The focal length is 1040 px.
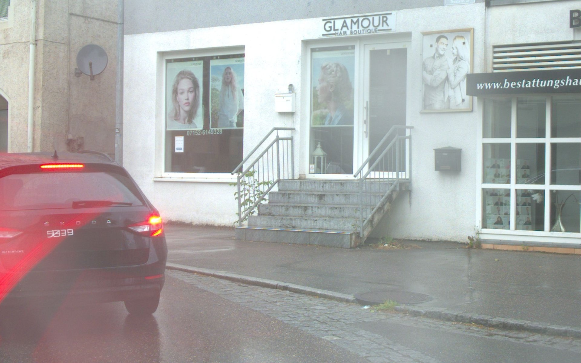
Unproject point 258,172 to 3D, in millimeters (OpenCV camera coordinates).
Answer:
(-527, -85, 18090)

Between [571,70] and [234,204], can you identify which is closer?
[571,70]

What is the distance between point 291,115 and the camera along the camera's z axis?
58.6ft

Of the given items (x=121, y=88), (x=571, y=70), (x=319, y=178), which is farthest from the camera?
(x=121, y=88)

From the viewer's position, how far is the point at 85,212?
817 cm

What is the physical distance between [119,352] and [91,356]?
23 centimetres

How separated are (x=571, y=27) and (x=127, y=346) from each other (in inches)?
371

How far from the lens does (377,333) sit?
882cm

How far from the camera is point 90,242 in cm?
819

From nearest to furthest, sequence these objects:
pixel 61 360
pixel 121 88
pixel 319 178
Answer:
pixel 61 360, pixel 319 178, pixel 121 88

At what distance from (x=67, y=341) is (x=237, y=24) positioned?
11196 mm

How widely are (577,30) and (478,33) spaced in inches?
60.2

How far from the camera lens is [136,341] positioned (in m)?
8.31

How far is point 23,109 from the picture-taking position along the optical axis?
73.3ft

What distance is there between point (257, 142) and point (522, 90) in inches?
207

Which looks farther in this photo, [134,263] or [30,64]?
[30,64]

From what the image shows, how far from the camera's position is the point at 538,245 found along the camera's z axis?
14899 millimetres

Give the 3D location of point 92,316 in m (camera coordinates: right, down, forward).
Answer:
(-1.54, 1.09, 8.14)

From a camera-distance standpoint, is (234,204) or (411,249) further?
(234,204)

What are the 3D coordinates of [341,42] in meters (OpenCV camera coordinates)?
(0.89, -2.26, 17.50)

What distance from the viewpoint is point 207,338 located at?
325 inches

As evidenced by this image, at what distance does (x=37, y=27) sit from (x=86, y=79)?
1511 mm

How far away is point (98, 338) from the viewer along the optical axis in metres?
8.20
